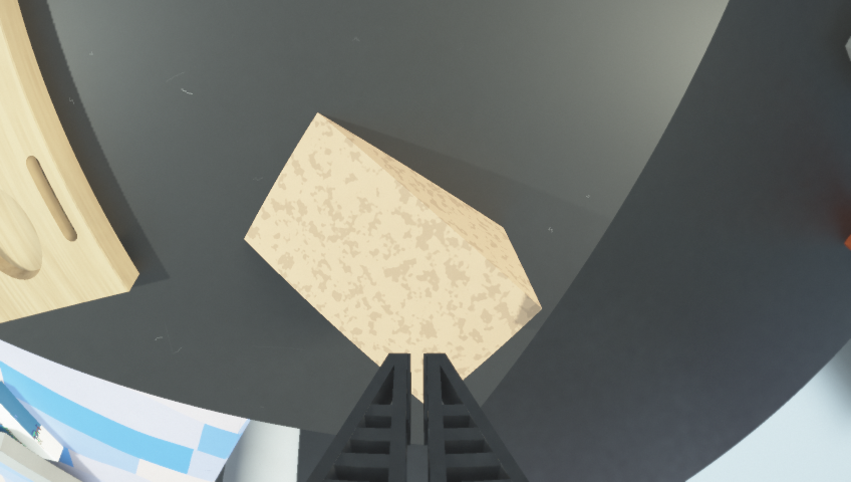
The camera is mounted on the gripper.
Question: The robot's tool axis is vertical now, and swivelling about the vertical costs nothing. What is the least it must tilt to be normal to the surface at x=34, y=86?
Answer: 90°

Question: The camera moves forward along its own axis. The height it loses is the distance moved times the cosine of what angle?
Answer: 35°

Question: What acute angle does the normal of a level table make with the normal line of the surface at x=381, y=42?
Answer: 0°

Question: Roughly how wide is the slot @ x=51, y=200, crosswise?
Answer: 0.8 cm

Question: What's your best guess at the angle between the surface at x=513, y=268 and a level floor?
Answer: 90°

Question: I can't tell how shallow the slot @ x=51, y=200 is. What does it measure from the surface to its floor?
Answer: 0.6 cm

